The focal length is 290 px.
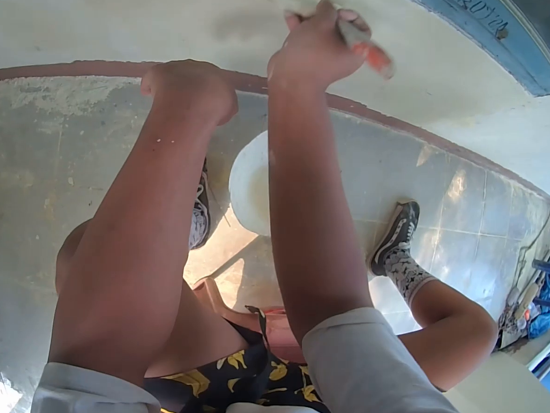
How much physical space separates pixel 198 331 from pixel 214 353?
3.8cm

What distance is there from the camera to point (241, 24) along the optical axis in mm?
375

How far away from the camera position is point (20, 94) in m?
0.500

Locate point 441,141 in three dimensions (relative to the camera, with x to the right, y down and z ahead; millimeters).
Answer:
(547, -203, 798)

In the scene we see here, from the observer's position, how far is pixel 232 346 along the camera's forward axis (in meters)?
0.349

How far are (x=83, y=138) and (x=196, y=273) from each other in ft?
1.475

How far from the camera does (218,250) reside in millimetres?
700

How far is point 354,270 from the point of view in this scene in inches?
10.16

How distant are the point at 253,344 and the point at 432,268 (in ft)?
2.606

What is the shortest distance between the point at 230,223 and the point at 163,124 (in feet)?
1.765

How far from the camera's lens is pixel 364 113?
0.735 meters

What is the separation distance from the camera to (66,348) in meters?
0.133

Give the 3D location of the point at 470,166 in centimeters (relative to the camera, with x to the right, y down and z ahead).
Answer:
(78.1, -15.3, 93.1)

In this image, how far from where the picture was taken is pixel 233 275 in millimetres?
716

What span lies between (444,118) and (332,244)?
0.588 meters

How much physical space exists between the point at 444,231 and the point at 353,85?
678 millimetres

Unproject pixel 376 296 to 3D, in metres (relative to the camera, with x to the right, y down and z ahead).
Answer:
(0.343, 0.289, 0.873)

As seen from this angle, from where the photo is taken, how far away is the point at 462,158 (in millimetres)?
915
